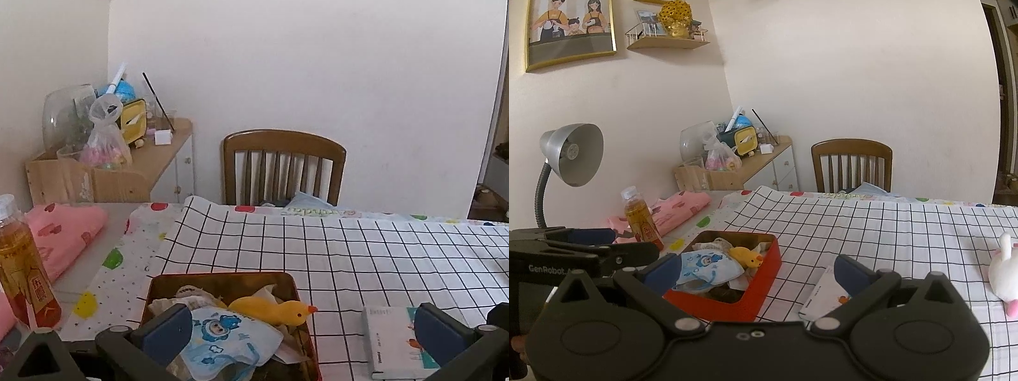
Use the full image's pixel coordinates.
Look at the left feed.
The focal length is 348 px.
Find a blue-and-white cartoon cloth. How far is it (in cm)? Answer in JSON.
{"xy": [224, 341], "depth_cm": 31.0}
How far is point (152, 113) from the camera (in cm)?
110.2
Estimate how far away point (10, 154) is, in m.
0.578
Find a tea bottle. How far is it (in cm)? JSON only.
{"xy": [21, 267], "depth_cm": 31.2}
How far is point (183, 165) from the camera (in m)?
1.106
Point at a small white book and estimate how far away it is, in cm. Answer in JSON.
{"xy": [393, 341], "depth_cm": 39.9}
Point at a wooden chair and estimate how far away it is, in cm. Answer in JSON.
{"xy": [284, 164], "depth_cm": 131.3}
